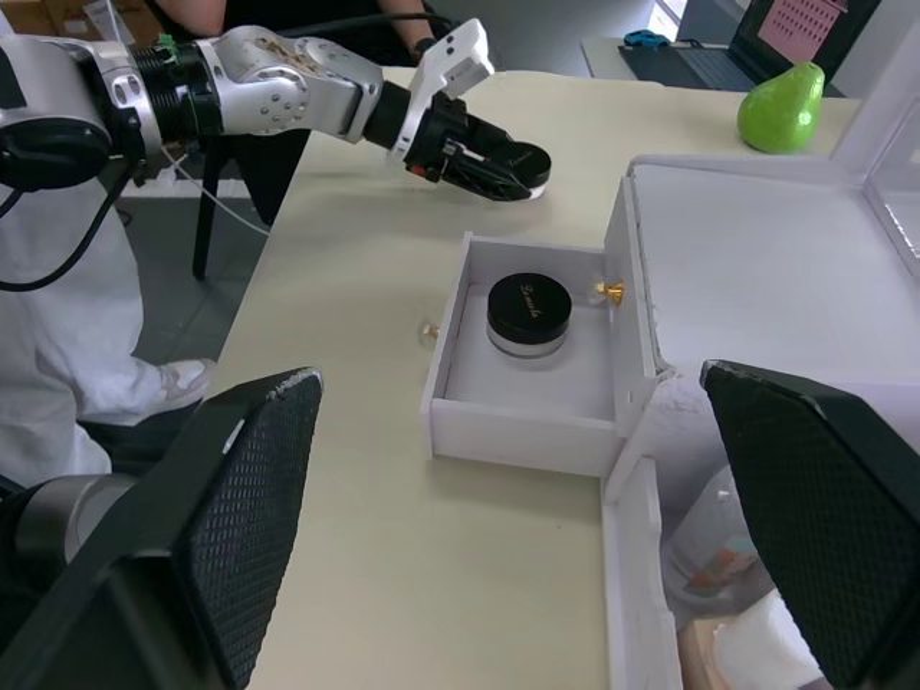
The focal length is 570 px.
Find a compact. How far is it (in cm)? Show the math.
Pixel: (528, 305)
Edges: (529, 273), (529, 357)
Apparent size = 357 − 273 = 84 px
True size ≈ 5.2 cm
Depth = focal length × true size / apparent size = 570 × 5.2 / 84 = 35.3 cm
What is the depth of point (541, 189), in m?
0.467
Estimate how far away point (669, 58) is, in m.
1.022
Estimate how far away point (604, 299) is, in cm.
36.9
